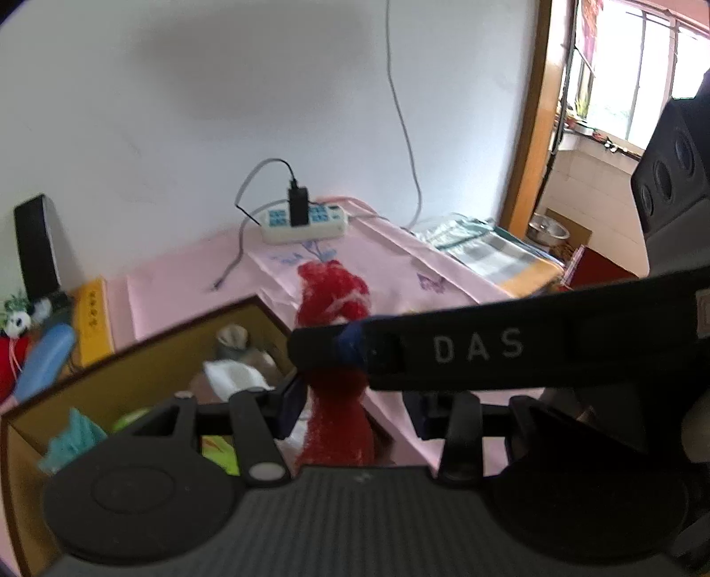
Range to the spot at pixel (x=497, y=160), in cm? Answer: 121.3
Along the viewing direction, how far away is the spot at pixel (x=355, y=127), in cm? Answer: 69.7
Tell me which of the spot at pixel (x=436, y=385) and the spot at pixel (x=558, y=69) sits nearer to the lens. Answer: spot at pixel (x=436, y=385)
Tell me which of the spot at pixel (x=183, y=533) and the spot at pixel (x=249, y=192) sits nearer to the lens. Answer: spot at pixel (x=183, y=533)
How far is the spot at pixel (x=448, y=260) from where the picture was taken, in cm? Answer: 59.4
